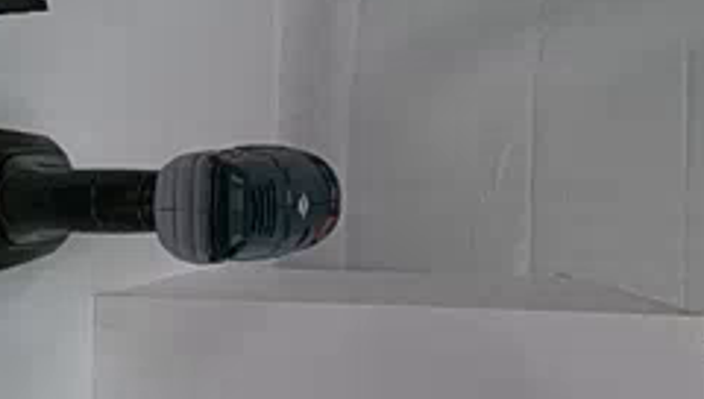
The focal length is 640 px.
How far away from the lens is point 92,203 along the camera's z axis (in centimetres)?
26.5

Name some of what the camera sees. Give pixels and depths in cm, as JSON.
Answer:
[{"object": "drill", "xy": [247, 203], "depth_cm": 23.2}]

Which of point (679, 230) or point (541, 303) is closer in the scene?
point (541, 303)

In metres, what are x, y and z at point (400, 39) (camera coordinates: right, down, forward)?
(0.074, -0.244, 0.991)

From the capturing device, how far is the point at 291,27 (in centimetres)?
99.7

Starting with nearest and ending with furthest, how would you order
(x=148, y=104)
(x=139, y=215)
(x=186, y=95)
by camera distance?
(x=139, y=215)
(x=148, y=104)
(x=186, y=95)

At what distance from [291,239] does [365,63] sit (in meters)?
0.763

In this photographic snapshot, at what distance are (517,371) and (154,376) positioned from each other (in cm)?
24.1

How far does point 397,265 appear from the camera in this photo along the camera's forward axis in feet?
3.179

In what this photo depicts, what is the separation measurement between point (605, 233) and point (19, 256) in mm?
853

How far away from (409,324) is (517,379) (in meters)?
0.077

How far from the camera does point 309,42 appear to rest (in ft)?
3.263

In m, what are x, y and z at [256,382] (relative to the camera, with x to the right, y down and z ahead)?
(-0.063, 0.122, 0.413)

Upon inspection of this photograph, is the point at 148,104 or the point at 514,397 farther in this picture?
the point at 148,104

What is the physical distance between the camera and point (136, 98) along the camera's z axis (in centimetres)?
49.9

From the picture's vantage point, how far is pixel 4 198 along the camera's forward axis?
10.50 inches

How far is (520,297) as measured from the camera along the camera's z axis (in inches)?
18.65

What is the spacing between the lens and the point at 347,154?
0.985 m
